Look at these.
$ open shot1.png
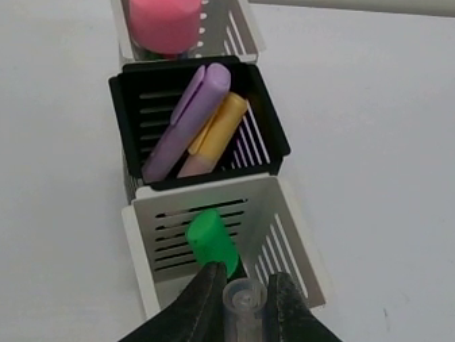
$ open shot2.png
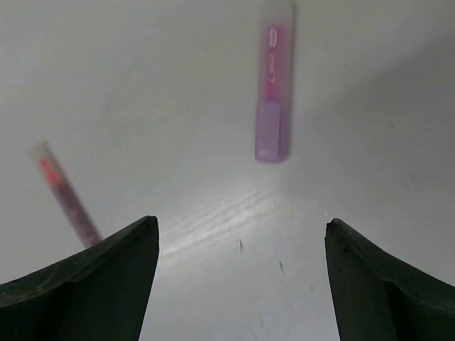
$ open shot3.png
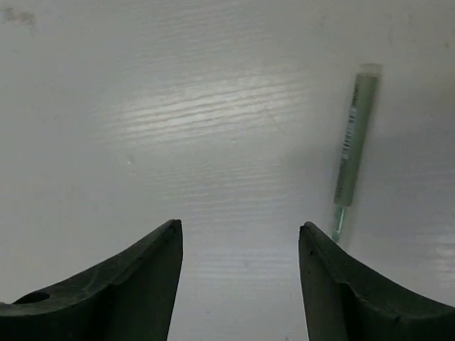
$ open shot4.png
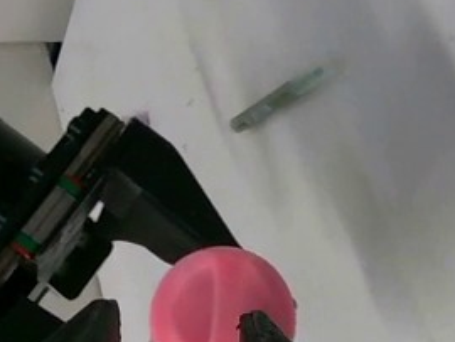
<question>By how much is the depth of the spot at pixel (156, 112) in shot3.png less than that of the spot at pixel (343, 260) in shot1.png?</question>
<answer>11.7 centimetres</answer>
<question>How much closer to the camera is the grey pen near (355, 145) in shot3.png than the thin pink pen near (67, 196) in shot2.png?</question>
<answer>14.2 centimetres</answer>
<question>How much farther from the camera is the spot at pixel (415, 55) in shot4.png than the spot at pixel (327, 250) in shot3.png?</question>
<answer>22.1 centimetres</answer>
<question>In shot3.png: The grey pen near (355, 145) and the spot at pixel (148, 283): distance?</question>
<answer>around 15.0 centimetres</answer>
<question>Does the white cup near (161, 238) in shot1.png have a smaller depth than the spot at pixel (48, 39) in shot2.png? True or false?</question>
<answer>true</answer>
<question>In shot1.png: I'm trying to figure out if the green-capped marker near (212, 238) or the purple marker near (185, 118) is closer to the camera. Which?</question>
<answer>the green-capped marker</answer>
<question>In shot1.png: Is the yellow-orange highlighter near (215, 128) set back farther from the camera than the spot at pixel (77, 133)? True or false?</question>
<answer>false</answer>
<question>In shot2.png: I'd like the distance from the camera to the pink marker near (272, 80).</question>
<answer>around 29.9 centimetres</answer>
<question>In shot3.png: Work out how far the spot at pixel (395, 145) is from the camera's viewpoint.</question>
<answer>around 21.4 centimetres</answer>
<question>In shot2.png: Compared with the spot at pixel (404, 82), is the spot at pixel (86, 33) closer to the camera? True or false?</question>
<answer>false</answer>
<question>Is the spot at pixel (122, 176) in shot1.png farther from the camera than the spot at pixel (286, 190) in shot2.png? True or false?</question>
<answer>true</answer>
